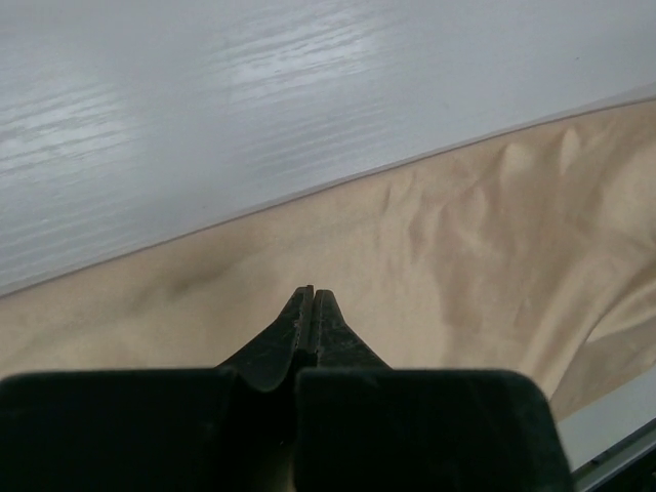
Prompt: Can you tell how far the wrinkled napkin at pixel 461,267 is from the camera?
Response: Estimated at 23.5 centimeters.

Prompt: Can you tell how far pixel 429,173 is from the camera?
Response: Estimated at 20.8 centimeters.

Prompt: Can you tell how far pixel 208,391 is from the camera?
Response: Estimated at 3.4 centimeters.

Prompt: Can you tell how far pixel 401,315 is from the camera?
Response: Estimated at 23.0 centimeters.

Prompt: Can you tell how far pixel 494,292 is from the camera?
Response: Estimated at 25.2 centimeters.

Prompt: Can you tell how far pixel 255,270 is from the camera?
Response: Estimated at 18.8 centimeters.

